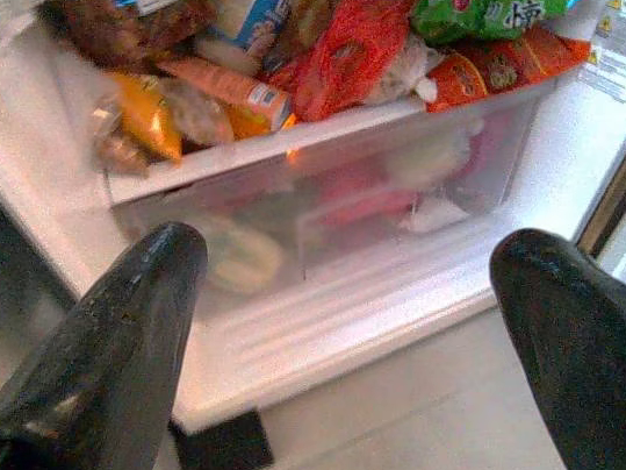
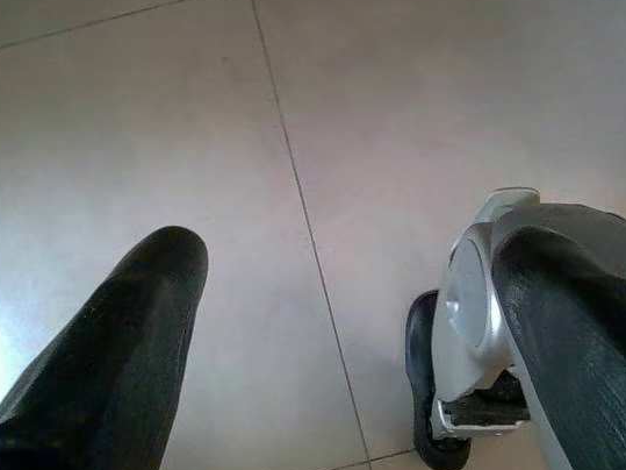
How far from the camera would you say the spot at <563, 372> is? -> 7.8 centimetres
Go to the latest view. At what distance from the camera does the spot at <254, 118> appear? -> 57.9 centimetres
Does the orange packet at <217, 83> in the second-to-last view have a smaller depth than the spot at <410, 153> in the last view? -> yep
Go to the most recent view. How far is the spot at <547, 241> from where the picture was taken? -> 9.0 centimetres
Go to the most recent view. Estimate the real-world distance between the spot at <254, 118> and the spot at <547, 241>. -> 52.2 centimetres
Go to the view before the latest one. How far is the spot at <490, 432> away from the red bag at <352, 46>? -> 51.0 centimetres
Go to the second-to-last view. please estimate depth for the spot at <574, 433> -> 7.6 centimetres
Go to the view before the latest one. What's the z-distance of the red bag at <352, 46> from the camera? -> 47.6 centimetres
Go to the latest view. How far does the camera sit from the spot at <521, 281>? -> 9.2 centimetres
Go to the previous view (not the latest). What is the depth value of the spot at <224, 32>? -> 48.9 centimetres
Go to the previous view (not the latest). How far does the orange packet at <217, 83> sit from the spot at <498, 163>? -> 41.5 centimetres
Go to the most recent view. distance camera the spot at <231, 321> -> 58.6 centimetres
